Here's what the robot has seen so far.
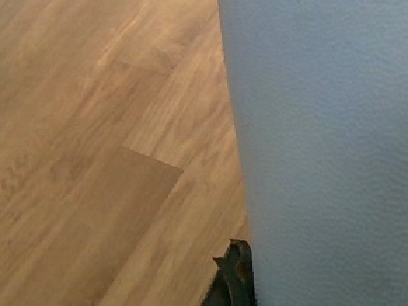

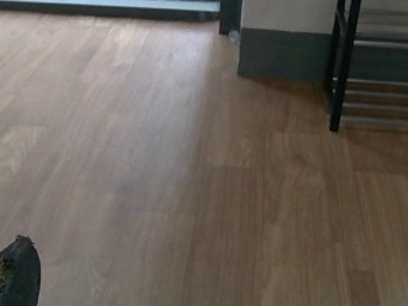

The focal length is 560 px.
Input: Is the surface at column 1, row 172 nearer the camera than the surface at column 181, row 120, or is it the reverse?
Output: the surface at column 1, row 172
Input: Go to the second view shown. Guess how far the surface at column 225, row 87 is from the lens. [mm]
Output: 1237 mm
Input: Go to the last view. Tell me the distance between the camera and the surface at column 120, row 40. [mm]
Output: 1466 mm
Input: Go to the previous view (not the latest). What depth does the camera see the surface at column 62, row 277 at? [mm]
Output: 705 mm
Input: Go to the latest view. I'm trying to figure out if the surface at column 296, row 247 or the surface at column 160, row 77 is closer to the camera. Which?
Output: the surface at column 296, row 247
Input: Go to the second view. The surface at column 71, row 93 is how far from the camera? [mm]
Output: 1212 mm
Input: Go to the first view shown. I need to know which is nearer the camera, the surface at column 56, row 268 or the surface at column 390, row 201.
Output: the surface at column 390, row 201
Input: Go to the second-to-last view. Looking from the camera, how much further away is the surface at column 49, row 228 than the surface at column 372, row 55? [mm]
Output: 690 mm
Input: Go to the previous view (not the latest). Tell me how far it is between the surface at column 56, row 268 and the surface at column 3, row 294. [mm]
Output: 79 mm
